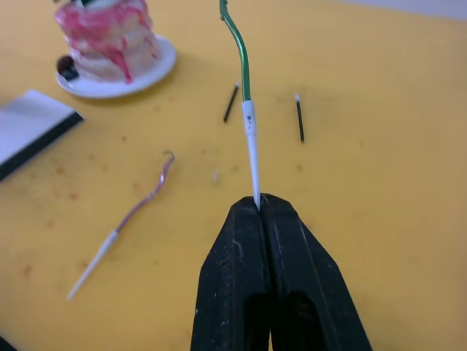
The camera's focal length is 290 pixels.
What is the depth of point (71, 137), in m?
0.251
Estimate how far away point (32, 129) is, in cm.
24.9
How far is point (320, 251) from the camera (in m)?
0.068
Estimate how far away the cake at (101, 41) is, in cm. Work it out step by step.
True size ≈ 7.8 cm
Edges: (66, 41), (156, 41)
Apparent size = 156 − 66 = 90 px
Distance = focal length × true size / apparent size = 290 × 7.8 / 90 = 25.1 cm
